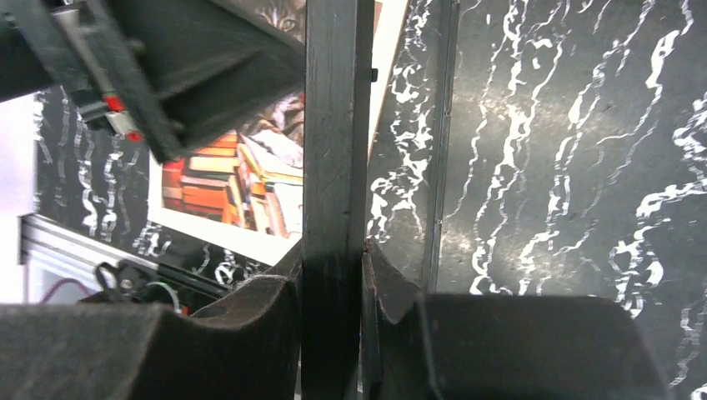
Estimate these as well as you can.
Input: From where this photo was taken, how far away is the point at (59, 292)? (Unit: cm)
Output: Around 64.1 cm.
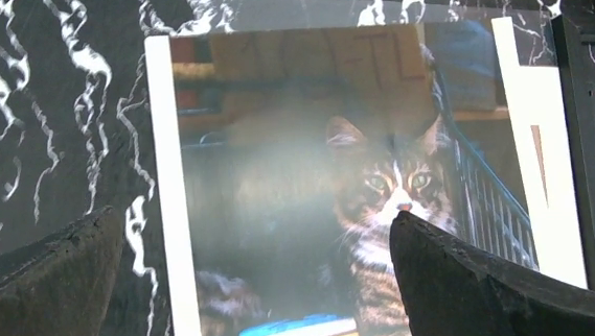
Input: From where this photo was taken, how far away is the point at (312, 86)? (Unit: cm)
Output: Around 34.3 cm.
